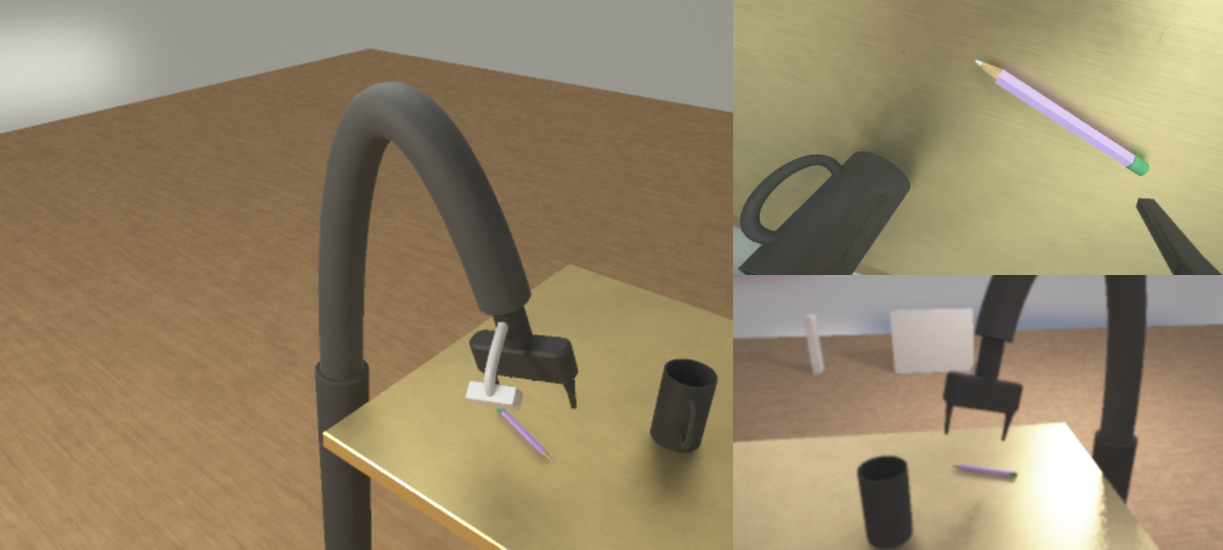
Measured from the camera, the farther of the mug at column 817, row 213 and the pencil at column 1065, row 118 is the mug.
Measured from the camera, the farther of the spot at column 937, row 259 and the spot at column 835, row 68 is the spot at column 937, row 259.
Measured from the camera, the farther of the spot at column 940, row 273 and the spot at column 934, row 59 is the spot at column 940, row 273.
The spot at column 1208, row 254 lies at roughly 20 cm from the camera.
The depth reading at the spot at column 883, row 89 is 21 cm.
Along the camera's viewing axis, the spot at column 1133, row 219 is 20 cm out.
